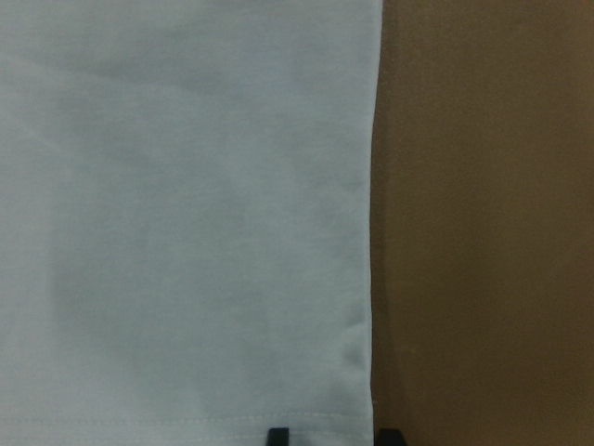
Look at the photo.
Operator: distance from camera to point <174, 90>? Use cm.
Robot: 16.1
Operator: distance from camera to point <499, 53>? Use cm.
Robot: 16.1
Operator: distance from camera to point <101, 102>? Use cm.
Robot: 16.1
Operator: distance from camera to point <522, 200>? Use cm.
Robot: 15.9
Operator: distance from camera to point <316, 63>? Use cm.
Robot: 16.1
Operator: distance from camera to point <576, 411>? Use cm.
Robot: 15.6
